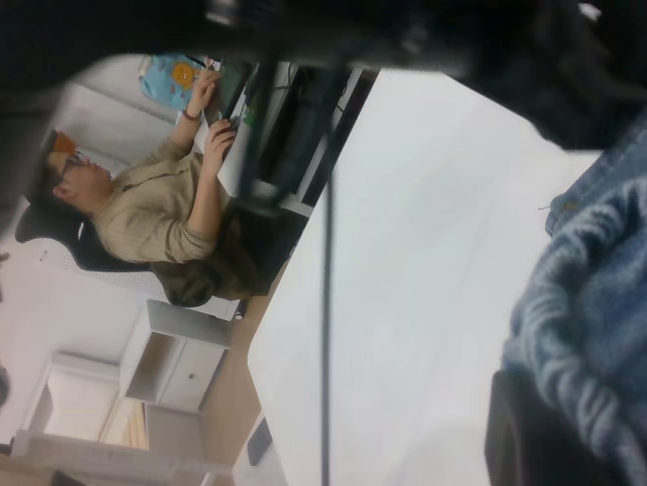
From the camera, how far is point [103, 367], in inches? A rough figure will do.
around 136 in
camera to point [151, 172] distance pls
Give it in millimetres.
around 2200 mm
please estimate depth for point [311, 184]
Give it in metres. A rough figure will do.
around 1.77 m
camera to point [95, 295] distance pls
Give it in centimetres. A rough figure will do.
around 323 cm
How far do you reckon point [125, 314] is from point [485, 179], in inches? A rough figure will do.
around 121 in
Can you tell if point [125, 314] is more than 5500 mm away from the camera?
no
